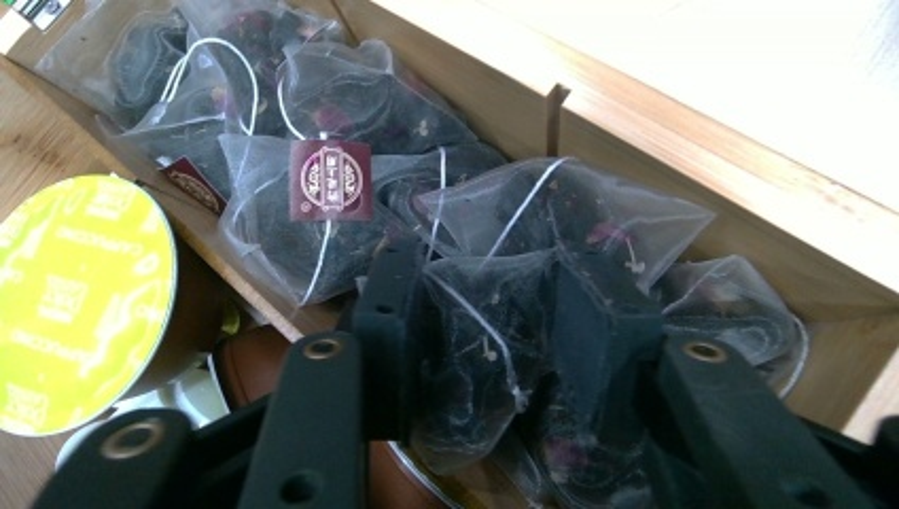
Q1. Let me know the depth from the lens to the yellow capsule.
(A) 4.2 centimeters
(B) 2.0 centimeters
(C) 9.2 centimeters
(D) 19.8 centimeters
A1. C

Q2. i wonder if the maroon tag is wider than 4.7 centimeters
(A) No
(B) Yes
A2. A

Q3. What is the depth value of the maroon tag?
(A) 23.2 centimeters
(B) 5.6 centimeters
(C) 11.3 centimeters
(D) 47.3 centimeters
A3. C

